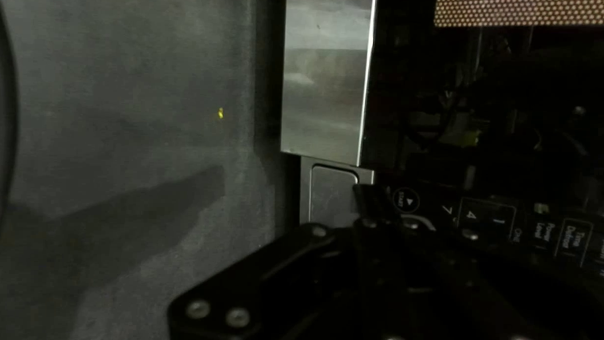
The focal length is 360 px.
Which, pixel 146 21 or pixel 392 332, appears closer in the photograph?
pixel 392 332

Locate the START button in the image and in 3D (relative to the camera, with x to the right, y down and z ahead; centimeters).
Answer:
(407, 200), at (6.3, 1.8, 21.5)

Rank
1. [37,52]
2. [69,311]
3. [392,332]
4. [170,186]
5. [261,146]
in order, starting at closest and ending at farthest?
[392,332] → [37,52] → [69,311] → [170,186] → [261,146]

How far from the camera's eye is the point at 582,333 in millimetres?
92

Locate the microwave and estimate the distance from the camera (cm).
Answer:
(326, 93), 19.7 cm

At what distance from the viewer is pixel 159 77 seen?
0.17 meters

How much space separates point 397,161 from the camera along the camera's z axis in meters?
0.20

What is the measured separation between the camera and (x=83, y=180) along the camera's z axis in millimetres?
152

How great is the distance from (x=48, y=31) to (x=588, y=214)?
24.3cm

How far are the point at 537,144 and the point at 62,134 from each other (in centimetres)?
20.6

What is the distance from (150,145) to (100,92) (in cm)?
3.2

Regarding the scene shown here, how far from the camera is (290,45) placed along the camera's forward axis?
199mm

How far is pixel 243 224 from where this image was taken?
0.24 meters

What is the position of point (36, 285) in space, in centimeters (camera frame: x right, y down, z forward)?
(-10.5, 4.6, 14.5)

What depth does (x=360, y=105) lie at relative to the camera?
190 mm

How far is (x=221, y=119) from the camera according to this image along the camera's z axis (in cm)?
20.5

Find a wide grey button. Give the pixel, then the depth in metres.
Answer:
(332,193), 0.233 metres

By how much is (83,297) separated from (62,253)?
0.03 meters

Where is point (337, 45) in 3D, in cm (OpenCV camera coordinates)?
(1.8, -6.5, 18.8)

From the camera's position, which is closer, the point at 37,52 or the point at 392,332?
the point at 392,332
